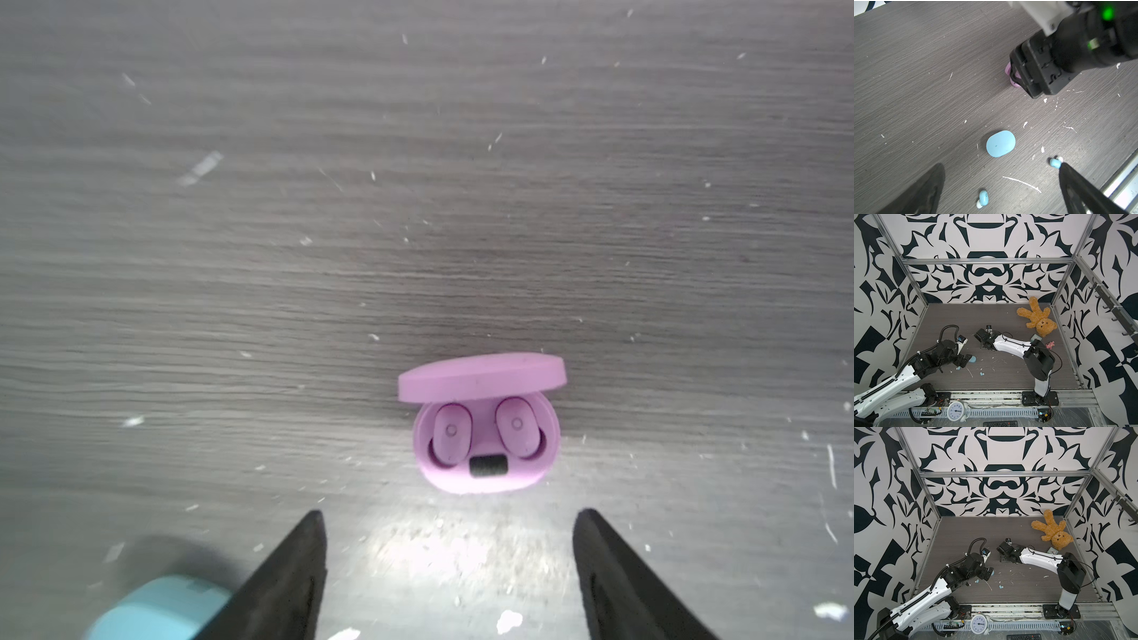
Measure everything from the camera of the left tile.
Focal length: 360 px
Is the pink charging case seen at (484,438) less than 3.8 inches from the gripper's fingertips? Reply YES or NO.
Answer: YES.
